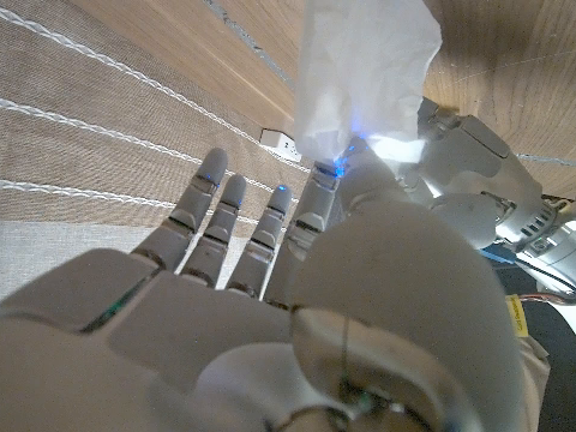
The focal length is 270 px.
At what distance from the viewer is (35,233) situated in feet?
1.259

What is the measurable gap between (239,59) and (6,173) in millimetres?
366

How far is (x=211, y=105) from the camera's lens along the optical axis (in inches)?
23.20

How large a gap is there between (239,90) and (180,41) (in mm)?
137

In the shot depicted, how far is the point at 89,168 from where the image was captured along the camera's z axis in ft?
1.398

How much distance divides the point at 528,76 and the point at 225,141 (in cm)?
52.7

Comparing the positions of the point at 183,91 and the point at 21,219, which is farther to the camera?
the point at 183,91

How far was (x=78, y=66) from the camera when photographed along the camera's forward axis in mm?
390

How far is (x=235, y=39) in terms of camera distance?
0.337m

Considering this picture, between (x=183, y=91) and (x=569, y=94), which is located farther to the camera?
(x=183, y=91)

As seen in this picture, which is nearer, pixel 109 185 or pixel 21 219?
pixel 21 219

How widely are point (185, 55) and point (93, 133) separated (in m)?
0.195

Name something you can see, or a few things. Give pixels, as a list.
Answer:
- sheet (364, 65)

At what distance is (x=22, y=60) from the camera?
0.338 m

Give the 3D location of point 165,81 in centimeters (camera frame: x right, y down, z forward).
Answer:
(-23.6, -23.7, 49.8)

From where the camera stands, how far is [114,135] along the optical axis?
448 mm

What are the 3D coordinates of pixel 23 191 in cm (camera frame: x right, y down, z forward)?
(-39.7, -3.4, 36.3)

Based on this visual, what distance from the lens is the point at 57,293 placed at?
0.179 feet
